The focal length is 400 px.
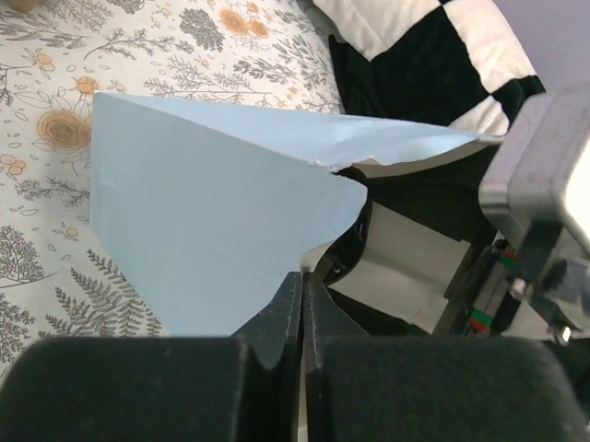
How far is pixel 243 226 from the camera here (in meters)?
0.174

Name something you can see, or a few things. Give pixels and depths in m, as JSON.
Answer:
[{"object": "light blue paper bag", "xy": [204, 230], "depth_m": 0.196}]

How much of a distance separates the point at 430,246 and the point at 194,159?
0.145 m

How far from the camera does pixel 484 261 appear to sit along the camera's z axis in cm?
14.3

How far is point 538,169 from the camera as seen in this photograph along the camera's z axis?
0.093 metres

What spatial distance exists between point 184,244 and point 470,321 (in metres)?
0.142

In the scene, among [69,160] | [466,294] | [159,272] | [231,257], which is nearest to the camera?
[466,294]

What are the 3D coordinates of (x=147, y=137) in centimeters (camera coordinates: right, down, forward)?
(-8.2, -4.6, 22.4)

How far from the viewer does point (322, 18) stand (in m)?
0.674

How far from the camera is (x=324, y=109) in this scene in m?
0.584

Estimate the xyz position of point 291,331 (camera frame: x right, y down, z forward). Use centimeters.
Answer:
(-0.1, 2.5, 8.9)

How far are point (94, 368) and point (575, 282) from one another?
0.304ft

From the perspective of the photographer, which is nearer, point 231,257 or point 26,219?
point 231,257

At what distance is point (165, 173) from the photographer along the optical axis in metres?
0.215

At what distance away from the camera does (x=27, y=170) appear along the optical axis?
1.051 feet

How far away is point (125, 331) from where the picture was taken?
0.320 meters

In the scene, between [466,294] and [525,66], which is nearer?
[466,294]

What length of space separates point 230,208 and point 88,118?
0.262 meters
